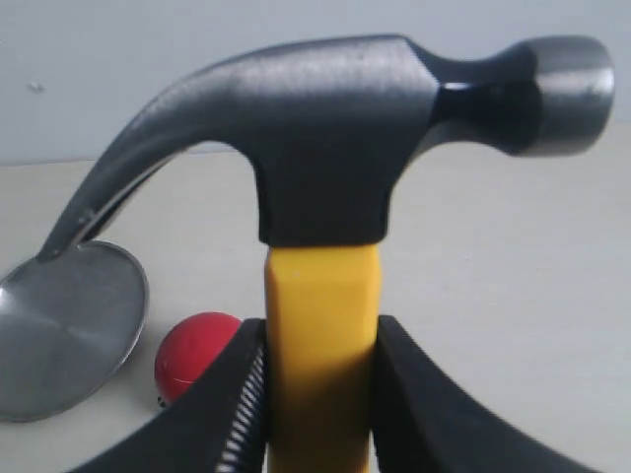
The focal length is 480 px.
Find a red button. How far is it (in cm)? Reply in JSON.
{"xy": [192, 356], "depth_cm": 41.5}
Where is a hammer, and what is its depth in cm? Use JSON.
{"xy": [335, 177], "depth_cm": 8.7}
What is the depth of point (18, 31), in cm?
52.0
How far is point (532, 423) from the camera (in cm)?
40.7
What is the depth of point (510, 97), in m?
0.085
